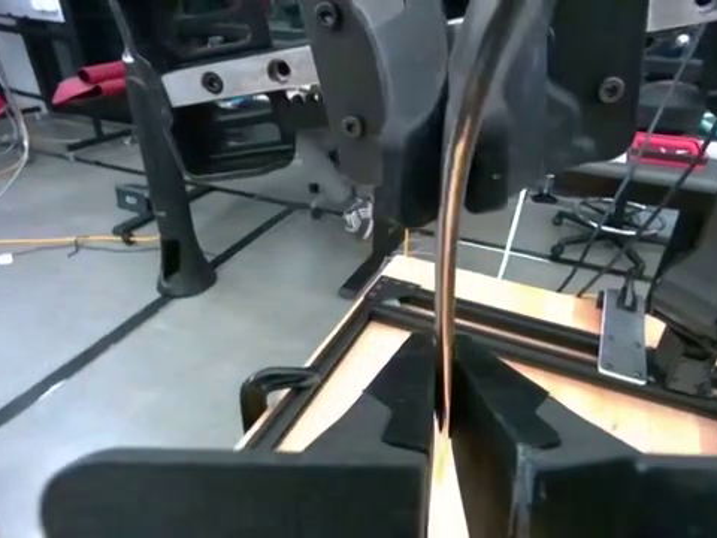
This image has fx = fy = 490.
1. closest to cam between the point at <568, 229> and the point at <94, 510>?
The point at <94, 510>
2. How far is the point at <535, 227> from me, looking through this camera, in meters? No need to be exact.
2.8 meters
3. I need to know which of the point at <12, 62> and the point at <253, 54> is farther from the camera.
The point at <12, 62>
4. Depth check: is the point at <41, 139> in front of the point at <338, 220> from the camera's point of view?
No
